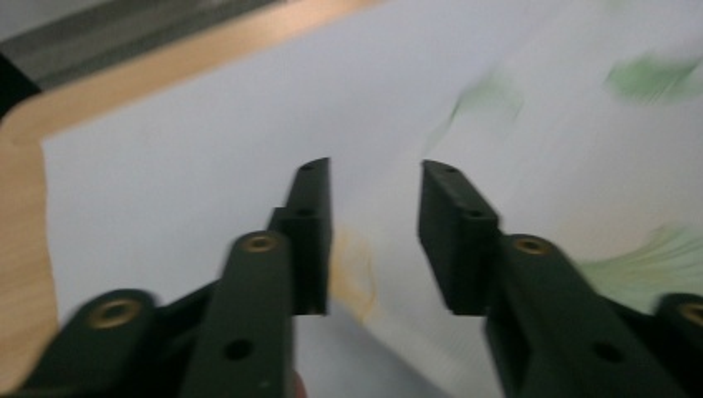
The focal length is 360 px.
[request] Depth check: is point (115, 297) in front of point (334, 126) from the camera's point of view?
[reply] yes
[request] I want to know how far point (47, 310) is from the camera.
[reply] 178 mm
[request] How far is point (271, 291) from where the picture was taken?
[reply] 64 mm
[request] does point (65, 259) sit further than 80 mm away from the lens
[reply] yes
[request] farther from camera: point (40, 24) than point (181, 277)?
[reply] yes
